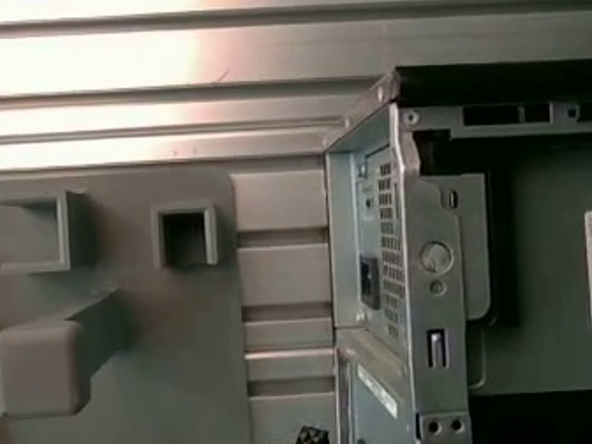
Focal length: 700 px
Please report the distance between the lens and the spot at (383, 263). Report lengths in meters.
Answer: 0.315
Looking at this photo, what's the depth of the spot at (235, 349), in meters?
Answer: 0.367
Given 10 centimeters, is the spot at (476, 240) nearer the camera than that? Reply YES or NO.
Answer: NO
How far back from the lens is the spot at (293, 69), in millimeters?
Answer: 375
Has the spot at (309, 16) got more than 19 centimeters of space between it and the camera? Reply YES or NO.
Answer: YES
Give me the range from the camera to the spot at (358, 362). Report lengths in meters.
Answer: 0.299
